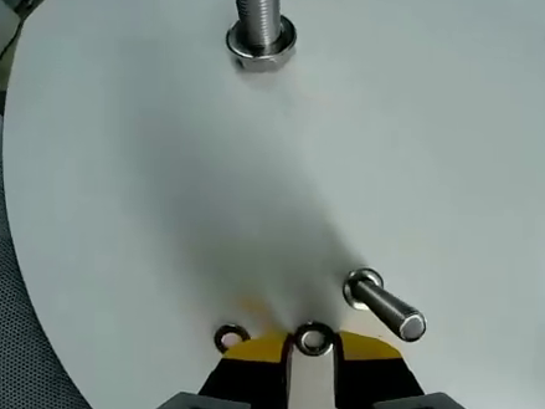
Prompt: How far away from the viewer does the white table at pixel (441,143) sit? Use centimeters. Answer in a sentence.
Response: Seen from the camera, the white table at pixel (441,143) lies at a depth of 12.2 cm.

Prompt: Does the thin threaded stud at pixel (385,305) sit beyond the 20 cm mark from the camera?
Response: No.

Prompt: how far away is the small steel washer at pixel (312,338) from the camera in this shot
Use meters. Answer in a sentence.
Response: The small steel washer at pixel (312,338) is at a depth of 0.114 m.

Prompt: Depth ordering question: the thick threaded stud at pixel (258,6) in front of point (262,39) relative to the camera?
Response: Yes.

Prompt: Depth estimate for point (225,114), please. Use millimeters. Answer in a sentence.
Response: The z-distance from the camera to point (225,114) is 129 mm.

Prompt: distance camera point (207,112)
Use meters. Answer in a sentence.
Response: Point (207,112) lies at roughly 0.130 m from the camera.

